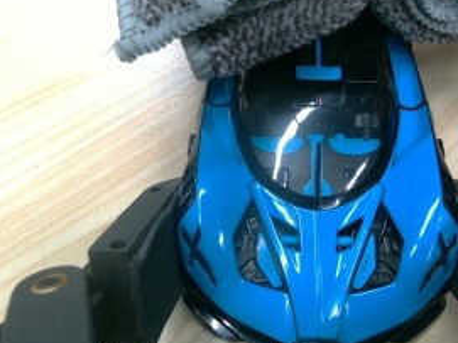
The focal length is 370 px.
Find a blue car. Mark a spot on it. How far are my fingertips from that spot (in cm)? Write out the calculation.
Where the fingertips would meet: pixel (307, 203), depth: about 11.4 cm
Blue car: pixel (321, 234), depth: about 7.4 cm
Forward = object depth - fingertip depth = 7.4 - 11.4 = -4.0 cm
Right of the fingertips: about 0.0 cm
Down from the fingertips: about 0.4 cm
Distance = sqrt(forward^2 + right^2 + down^2) = sqrt((-4.0)^2 + 0.0^2 + 0.4^2) = 4.0 cm
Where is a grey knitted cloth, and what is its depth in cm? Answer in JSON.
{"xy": [242, 19], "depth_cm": 8.1}
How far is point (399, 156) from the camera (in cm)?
8.2
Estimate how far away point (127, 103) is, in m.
0.13
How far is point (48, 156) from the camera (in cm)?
12.2
